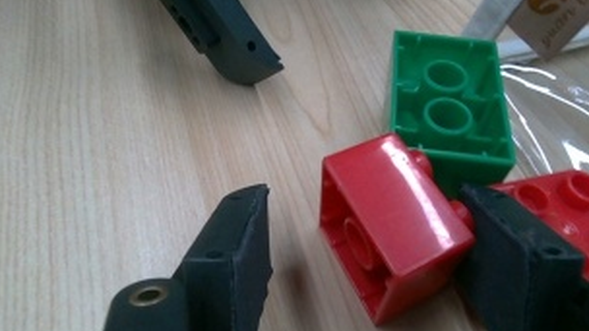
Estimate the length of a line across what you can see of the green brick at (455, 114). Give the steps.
Physical size ≈ 2.7 cm
Opposite edges: (390, 114), (506, 114)
Size in pixels = 506 - 390 = 116 px
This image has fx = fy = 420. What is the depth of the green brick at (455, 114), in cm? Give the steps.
Distance = focal length · physical size / size in pixels = 420 · 2.7 / 116 = 9.8 cm
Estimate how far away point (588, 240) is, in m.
0.09
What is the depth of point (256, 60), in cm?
12.8
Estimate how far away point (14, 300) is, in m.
0.10
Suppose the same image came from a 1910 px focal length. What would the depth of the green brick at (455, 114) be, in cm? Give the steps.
Distance = focal length · physical size / size in pixels = 1910 · 2.7 / 116 = 44.5 cm
